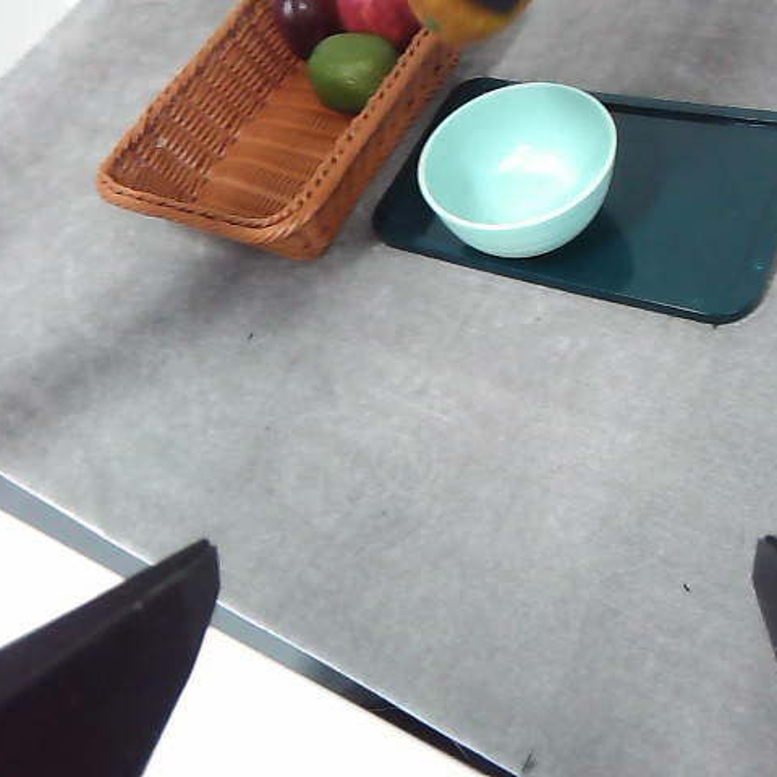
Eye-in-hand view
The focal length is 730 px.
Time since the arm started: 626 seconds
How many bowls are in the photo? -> Just one bowl
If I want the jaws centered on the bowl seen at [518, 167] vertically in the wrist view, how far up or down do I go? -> up 3.2cm
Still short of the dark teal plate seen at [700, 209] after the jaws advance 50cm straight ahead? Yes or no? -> no
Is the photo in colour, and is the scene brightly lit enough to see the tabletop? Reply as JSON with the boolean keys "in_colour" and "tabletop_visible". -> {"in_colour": true, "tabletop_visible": true}
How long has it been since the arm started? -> It has been 626 seconds since the arm started.
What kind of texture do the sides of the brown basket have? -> The sides of the basket have a woven, wicker-like texture.
